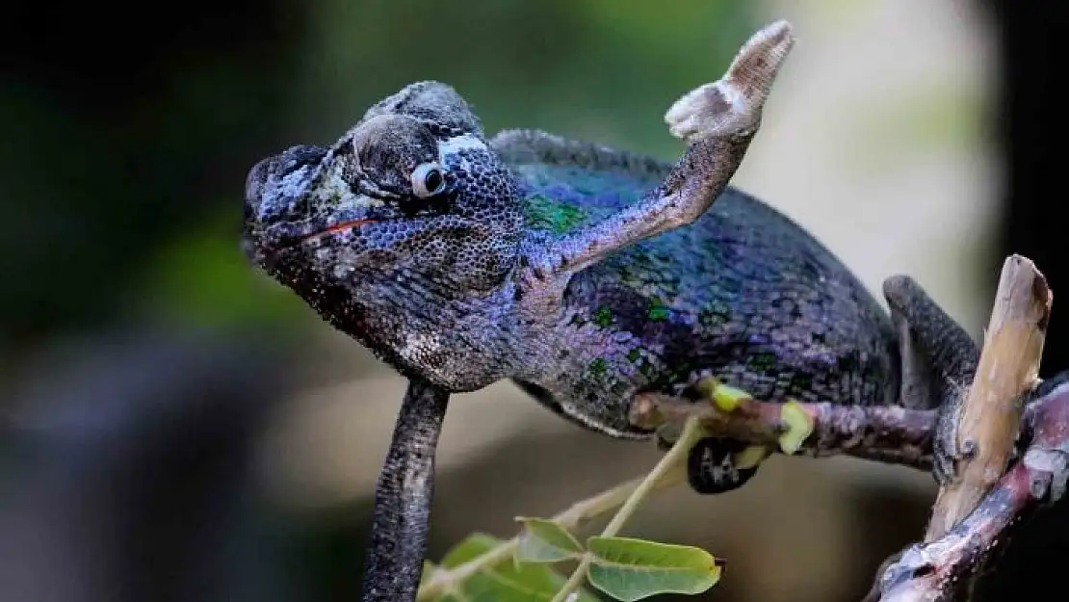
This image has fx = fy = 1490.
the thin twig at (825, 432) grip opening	8 mm
